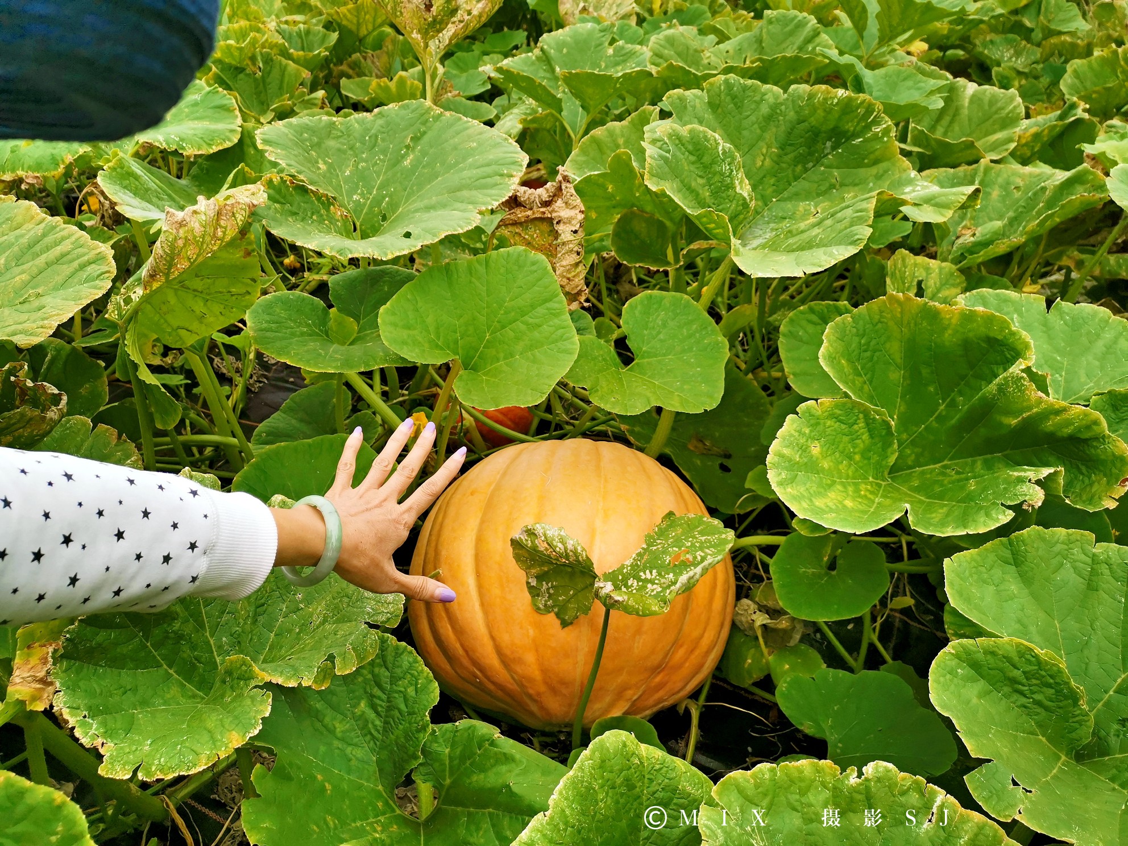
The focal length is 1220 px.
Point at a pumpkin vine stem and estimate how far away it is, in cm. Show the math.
Position in the image: (590, 680)
Endpoints: (573, 749), (609, 608)
Apparent span = √((609 - 573)² + (749 - 608)²) = 146 px
Real span ≈ 13.7 cm
Distance from the camera = focal length · real span / apparent span = 1220 · 13.7 / 146 = 114.5 cm
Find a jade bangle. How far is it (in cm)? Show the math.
Position in the image: (330, 544)
Endpoints: (310, 585), (328, 501)
Apparent span = √((328 - 310)² + (585 - 501)²) = 86 px
Real span ≈ 7.1 cm
Distance from the camera = focal length · real span / apparent span = 1220 · 7.1 / 86 = 100.7 cm
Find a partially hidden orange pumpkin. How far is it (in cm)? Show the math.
Position in the image: (534, 642)
Endpoints: (427, 518), (712, 667)
Apparent span = √((712 - 427)² + (667 - 518)²) = 322 px
Real span ≈ 31.8 cm
Distance from the camera = focal length · real span / apparent span = 1220 · 31.8 / 322 = 120.5 cm
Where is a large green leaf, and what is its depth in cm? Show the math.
Position in the image: (206, 671)
Endpoints: (67, 718), (402, 600)
Apparent span = √((402 - 67)² + (718 - 600)²) = 355 px
Real span ≈ 29.4 cm
Distance from the camera = focal length · real span / apparent span = 1220 · 29.4 / 355 = 101.0 cm
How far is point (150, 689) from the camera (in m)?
0.998
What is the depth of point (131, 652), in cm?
100.9
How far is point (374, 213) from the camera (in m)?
1.262
